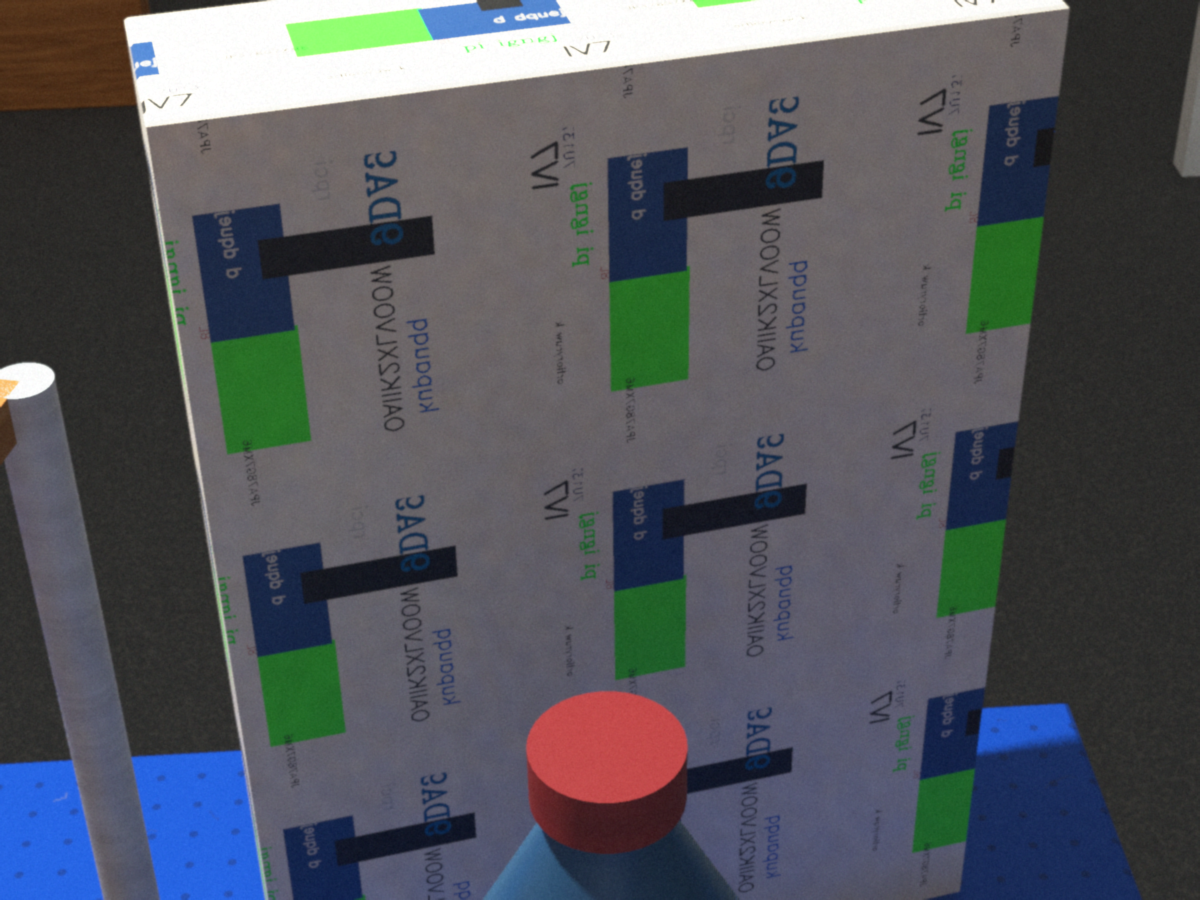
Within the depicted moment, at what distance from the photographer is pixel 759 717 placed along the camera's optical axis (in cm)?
54.9

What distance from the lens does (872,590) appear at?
1.753 ft

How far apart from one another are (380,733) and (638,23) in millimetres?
192

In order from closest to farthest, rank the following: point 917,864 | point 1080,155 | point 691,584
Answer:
1. point 691,584
2. point 917,864
3. point 1080,155

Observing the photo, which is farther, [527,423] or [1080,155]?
[1080,155]

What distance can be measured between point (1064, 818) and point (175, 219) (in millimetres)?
360

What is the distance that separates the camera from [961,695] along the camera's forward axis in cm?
56.6

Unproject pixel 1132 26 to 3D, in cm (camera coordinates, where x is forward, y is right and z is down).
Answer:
(290.9, 76.6, -60.9)

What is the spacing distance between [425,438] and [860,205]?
0.114 m

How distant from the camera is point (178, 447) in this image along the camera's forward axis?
207.5 cm

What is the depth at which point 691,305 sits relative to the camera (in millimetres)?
468

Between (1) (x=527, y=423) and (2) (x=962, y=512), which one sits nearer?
(1) (x=527, y=423)

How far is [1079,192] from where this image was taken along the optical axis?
8.195 feet

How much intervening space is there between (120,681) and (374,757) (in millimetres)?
1317

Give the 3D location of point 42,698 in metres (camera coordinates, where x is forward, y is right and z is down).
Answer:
(1.763, -0.486, 0.217)

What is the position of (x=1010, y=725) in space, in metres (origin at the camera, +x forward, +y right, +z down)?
(0.674, 0.137, 0.092)

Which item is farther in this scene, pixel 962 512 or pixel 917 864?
pixel 917 864

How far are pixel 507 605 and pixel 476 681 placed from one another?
2.5 centimetres

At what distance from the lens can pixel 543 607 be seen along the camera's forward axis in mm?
507

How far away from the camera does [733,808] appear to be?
0.567 metres

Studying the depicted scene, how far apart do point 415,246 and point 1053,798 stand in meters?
0.318

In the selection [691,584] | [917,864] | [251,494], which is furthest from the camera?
[917,864]

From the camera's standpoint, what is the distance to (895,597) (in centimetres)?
53.8
